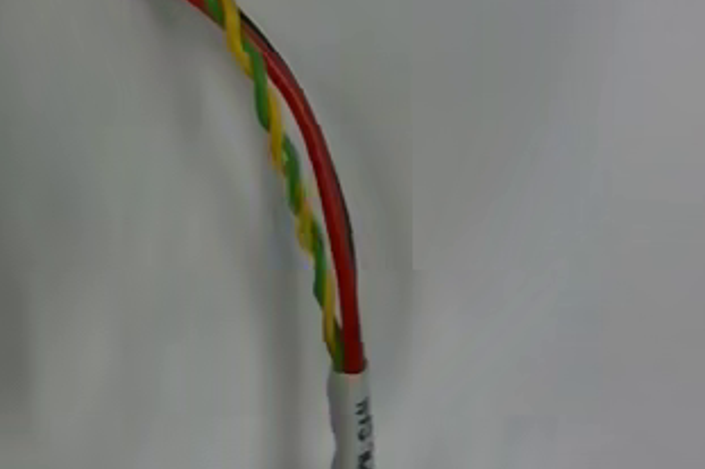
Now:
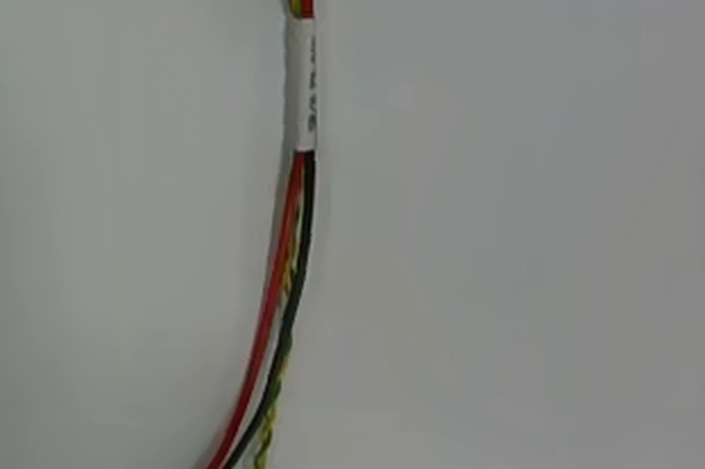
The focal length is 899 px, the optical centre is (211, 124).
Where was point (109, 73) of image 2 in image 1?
[199, 375]
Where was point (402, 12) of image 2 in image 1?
[594, 324]
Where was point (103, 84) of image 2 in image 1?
[189, 388]
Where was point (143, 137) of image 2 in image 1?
[235, 453]
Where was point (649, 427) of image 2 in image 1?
out of view
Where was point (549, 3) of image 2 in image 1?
out of view
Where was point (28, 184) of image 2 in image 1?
out of view
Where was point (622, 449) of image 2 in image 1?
out of view
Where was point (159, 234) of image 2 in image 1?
out of view
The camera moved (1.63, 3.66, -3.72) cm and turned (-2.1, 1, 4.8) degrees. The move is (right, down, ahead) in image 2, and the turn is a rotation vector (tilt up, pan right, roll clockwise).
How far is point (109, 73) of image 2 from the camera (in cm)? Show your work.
In image 1: (199, 375)
Lens distortion: small
Without the rotation = (199, 375) rotated by (2.1, -1, -4.8) degrees = (203, 341)
Shift in y = 341 − 73 = 268 px
Pixels from centre = 341 − 124 = 217 px
Depth = (focal length × move down − pixels from centre × move ahead) / shift = (899 × 3.66 − 217 × (-3.72)) / 268 = (3290.34 − (-807.24)) / 268 = 4097.58 / 268 = 15.3 cm
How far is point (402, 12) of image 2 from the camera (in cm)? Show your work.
In image 1: (594, 324)
Lens distortion: small
Without the rotation = (594, 324) rotated by (2.1, -1, -4.8) degrees = (587, 257)
Shift in y = 257 − 12 = 245 px
Pixels from centre = 257 − 124 = 133 px
Depth = (focal length × move down − pixels from centre × move ahead) / shift = (899 × 3.66 − 133 × (-3.72)) / 245 = (3290.34 − (-494.76)) / 245 = 3785.1 / 245 = 15.4 cm
